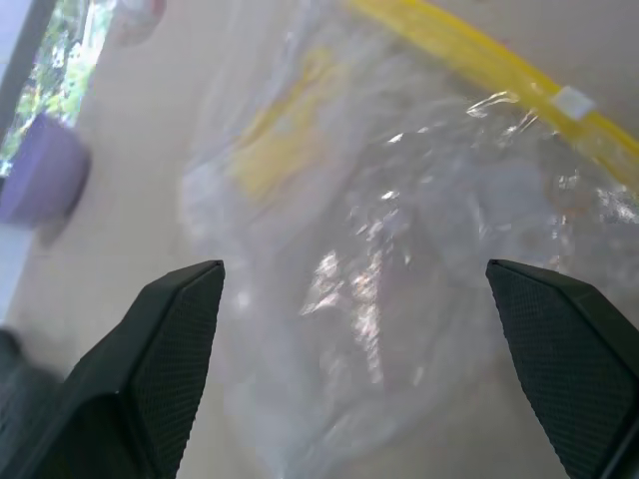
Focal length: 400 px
the spot at pixel 231,216 behind the spot at pixel 358,386 (depth):
7cm
farther one between the spot at pixel 373,412 and the spot at pixel 543,405:
The spot at pixel 373,412
distance from camera to the bag at 400,259:
13cm
